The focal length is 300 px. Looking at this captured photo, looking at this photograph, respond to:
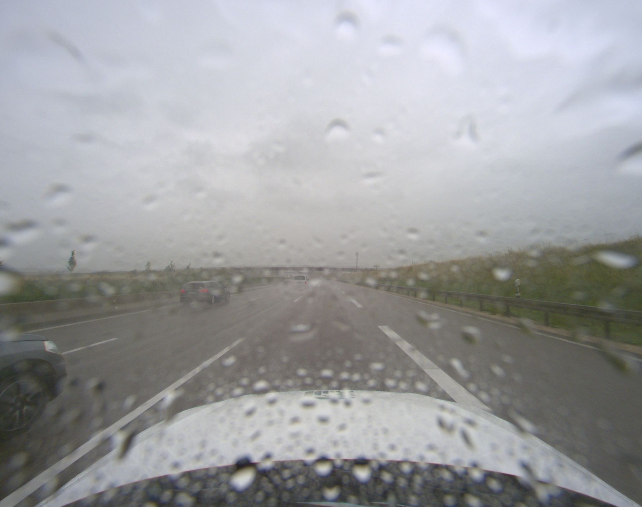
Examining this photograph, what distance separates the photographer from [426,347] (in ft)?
20.4

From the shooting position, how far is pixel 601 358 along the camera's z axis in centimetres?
516

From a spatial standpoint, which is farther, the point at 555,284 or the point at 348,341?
the point at 555,284

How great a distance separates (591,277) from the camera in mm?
12889

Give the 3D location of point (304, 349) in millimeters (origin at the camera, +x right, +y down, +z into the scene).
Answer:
(-357, 2028, 6333)

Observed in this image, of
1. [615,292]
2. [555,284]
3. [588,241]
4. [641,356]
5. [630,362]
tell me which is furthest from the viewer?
[588,241]

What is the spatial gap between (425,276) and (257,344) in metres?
30.4

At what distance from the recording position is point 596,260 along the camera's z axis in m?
14.2

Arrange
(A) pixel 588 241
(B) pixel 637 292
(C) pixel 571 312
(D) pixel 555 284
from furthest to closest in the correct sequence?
1. (A) pixel 588 241
2. (D) pixel 555 284
3. (B) pixel 637 292
4. (C) pixel 571 312

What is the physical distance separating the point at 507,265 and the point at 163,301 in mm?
22330

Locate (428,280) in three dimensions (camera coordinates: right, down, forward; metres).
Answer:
(11.70, 2.94, 32.67)

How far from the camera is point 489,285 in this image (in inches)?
803

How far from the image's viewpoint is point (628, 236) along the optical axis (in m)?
14.0

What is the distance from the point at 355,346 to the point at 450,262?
29.5 meters

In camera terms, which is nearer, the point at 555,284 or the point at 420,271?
the point at 555,284

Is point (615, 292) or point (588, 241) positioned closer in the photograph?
point (615, 292)

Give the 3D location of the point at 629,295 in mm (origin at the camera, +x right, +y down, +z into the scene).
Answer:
(11022, 1473, 10541)

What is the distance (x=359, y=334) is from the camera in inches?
306

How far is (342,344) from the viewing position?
6.73 meters

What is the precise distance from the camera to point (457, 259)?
1252 inches

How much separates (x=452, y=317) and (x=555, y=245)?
12.8 meters

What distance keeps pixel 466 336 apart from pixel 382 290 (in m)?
27.3

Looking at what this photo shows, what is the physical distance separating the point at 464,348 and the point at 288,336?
4196mm
